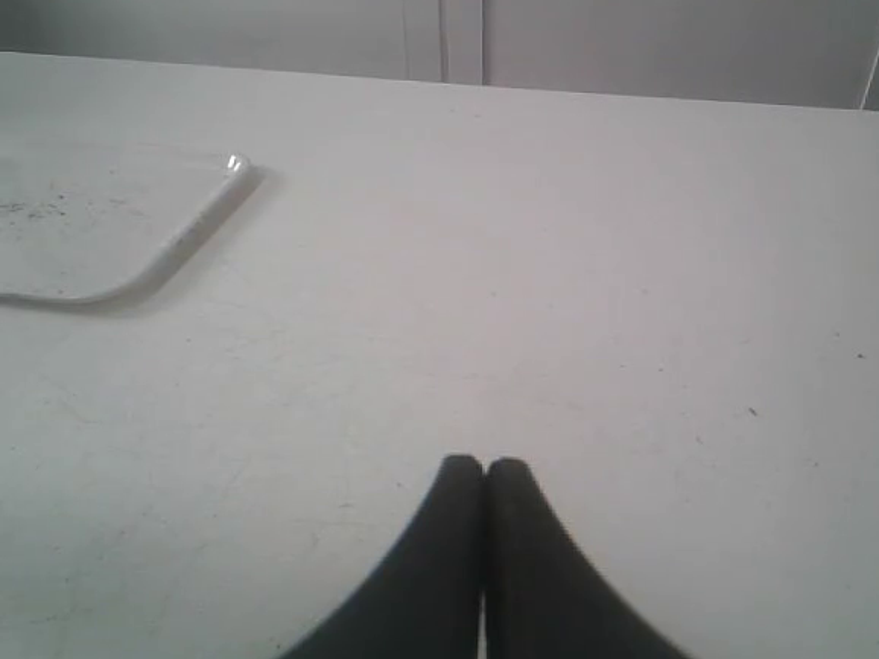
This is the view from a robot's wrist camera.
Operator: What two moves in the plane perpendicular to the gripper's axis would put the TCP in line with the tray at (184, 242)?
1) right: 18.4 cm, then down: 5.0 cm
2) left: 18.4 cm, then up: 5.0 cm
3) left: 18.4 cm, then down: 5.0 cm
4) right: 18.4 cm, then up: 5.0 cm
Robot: 3) left: 18.4 cm, then down: 5.0 cm
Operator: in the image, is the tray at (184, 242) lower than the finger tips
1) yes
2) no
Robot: 2) no
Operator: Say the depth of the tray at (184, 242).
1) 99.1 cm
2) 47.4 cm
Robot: 2) 47.4 cm
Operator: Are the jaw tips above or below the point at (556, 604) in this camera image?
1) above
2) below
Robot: 1) above
